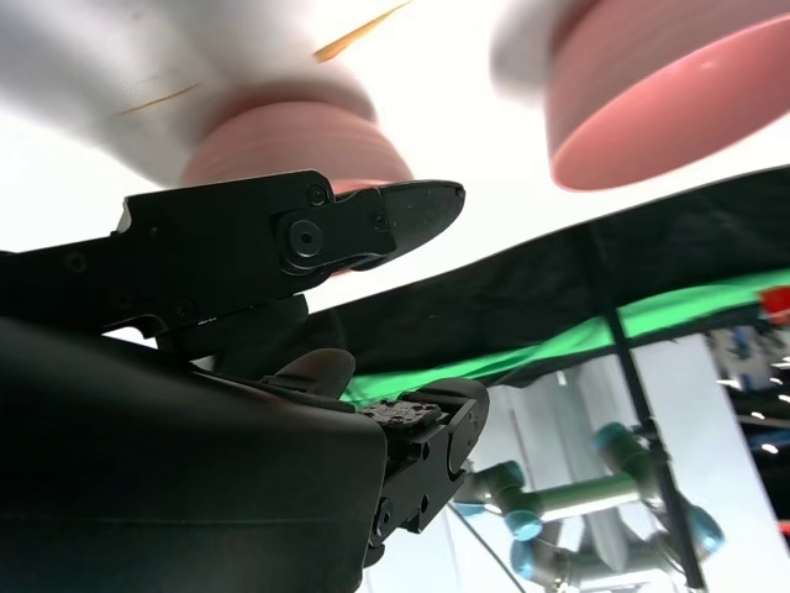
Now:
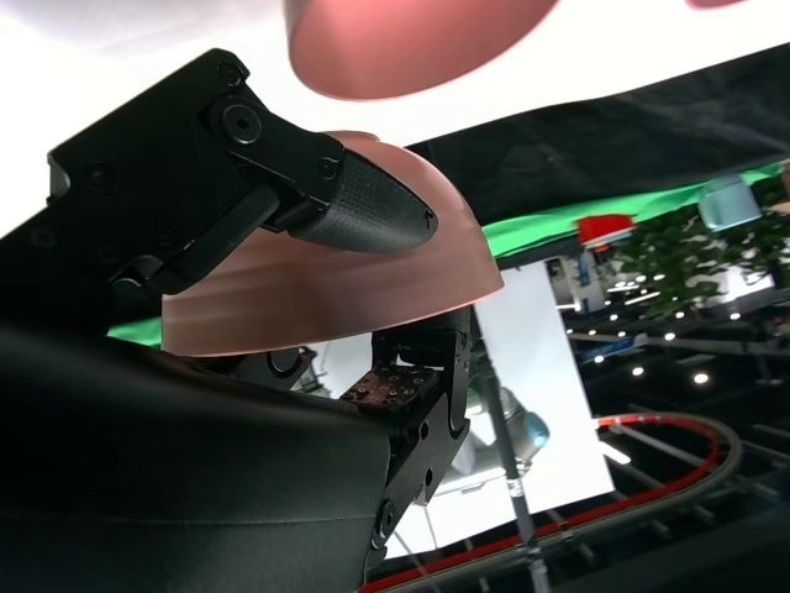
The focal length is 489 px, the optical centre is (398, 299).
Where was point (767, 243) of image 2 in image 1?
out of view
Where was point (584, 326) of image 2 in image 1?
[746, 407]
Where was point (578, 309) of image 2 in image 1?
[736, 386]
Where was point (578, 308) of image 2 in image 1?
[736, 384]
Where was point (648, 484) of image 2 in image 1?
out of view
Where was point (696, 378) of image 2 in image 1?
out of view
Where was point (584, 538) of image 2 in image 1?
out of view
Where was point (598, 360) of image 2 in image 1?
[766, 448]
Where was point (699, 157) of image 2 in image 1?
out of view
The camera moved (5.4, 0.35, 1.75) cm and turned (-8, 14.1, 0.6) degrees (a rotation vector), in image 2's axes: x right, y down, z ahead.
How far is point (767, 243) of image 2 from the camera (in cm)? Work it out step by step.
In image 1: out of view, so can't triangulate
Depth by eye ≈ 261.3 cm
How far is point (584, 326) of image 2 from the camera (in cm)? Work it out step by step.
In image 1: (746, 407)
Lens distortion: small
Corrected for the turn = (746, 407) rotated by (8, -14.1, -0.6) degrees = (585, 325)
Disparity in x = 585 − 584 = 1 px, too small to triangulate
Depth by eye ≈ 487.9 cm
